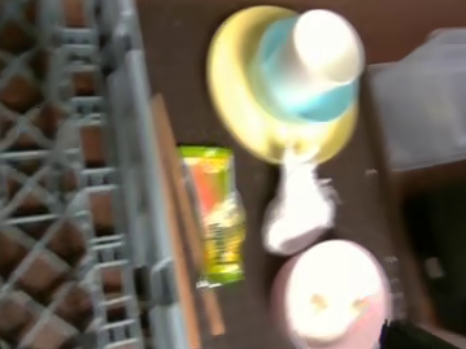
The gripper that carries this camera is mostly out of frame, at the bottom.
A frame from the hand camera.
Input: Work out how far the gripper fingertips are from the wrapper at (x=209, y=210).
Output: About 32.3 cm.
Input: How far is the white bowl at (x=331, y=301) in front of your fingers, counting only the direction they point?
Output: Roughly 27.7 cm ahead of the tips.
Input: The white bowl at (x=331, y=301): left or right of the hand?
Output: Easy: right.
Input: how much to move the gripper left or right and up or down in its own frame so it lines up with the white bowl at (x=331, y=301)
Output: Move 15.2 cm to the right and 22.2 cm down.
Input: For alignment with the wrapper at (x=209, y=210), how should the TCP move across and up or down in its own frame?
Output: To center the wrapper at (x=209, y=210) on the tool axis, the gripper moves 2.3 cm to the right and 12.5 cm down.
